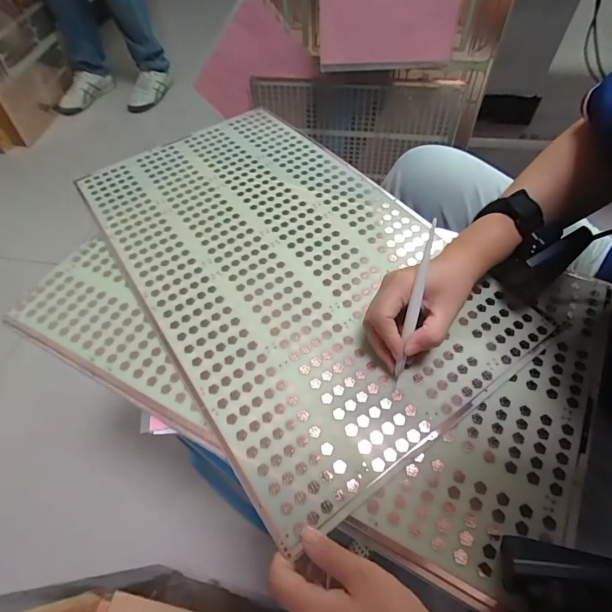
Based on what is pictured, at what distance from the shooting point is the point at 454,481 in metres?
0.287

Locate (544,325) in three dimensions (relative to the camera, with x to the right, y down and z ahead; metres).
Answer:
(0.238, 0.020, 0.355)

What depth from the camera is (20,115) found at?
4.196ft

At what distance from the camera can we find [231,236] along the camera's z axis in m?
0.448

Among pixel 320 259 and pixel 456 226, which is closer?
pixel 320 259

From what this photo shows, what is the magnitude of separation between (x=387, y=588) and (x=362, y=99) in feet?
2.400

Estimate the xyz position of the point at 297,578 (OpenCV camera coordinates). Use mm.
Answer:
(-6, 191, 242)

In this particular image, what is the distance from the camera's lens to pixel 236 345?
0.361m

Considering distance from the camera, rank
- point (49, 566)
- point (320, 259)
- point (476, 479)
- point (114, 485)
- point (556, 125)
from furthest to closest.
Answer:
point (556, 125) → point (114, 485) → point (49, 566) → point (320, 259) → point (476, 479)

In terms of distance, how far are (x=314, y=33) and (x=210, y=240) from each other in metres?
0.438

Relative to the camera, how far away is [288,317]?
37.5 cm

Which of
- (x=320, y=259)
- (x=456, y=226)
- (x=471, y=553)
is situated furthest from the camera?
(x=456, y=226)

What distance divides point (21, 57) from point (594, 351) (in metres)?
1.749

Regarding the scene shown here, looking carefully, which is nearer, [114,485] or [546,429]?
[546,429]

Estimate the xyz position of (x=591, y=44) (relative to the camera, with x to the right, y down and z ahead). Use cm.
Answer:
(86.9, -79.5, 112.8)

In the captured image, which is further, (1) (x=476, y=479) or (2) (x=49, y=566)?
(2) (x=49, y=566)

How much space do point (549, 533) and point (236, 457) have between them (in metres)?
0.252

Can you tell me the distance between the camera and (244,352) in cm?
35.7

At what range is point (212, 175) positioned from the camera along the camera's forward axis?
0.521 m

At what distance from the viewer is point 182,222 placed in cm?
46.8

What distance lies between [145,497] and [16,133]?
1332mm

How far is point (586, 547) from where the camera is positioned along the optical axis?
26.9cm

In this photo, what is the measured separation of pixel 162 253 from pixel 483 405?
0.384 m
